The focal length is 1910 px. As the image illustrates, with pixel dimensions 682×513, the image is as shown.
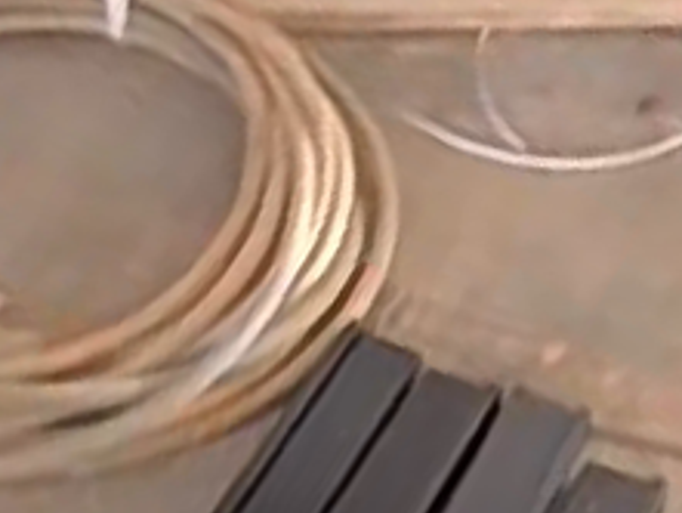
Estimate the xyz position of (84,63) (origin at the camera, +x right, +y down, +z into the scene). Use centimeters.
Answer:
(-16.2, -12.2, 121.8)

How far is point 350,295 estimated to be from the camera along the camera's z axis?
3.509 feet

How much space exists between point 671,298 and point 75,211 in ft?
1.138

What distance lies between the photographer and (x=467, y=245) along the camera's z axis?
3.624ft

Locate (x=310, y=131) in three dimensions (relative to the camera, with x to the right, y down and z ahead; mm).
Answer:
(-18, -74, 1133)

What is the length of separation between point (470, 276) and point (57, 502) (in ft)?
0.877

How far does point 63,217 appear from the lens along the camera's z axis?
3.676ft

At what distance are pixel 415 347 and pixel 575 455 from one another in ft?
0.407

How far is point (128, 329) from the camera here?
3.388ft

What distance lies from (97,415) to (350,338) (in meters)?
0.143

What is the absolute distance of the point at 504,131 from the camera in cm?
120.1

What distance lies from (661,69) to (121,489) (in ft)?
1.543

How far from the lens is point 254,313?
3.365ft

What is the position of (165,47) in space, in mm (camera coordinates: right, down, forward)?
(-111, -132, 1212)

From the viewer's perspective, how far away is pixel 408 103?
3.993ft

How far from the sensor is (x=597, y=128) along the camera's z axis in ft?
3.952

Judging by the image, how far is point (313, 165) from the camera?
1110 mm

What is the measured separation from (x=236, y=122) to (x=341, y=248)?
0.124 metres
